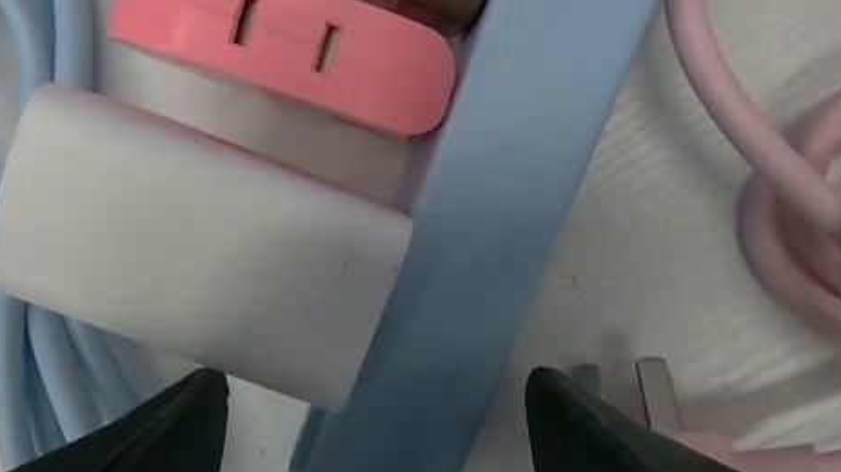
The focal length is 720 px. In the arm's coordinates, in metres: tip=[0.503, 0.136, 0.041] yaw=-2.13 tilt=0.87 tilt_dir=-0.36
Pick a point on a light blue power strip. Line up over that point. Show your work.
Light blue power strip: at (378, 463)
Spot straight below the gripper: (376, 387)
Offset right in the picture ≈ 0.006 m
Offset up in the picture ≈ -0.011 m
Picture right, in the arm's axes = (cos(yaw), sin(yaw)) = (cos(-2.13), sin(-2.13)) = (-0.531, -0.848)
Picture up, in the arm's axes = (-sin(yaw), cos(yaw)) = (0.848, -0.531)
Move = offset right × picture right + offset up × picture up = 0.006 × (-0.531, -0.848) + (-0.011) × (0.848, -0.531) = (-0.013, 0.001) m
New position = tip + move = (0.503, 0.136) + (-0.013, 0.001) = (0.490, 0.137) m
Distance to move = √((-0.013)² + 0.001²) = 0.013 m
Lined up before the move (within 0.02 m)? 0.013 < 0.02, so yes
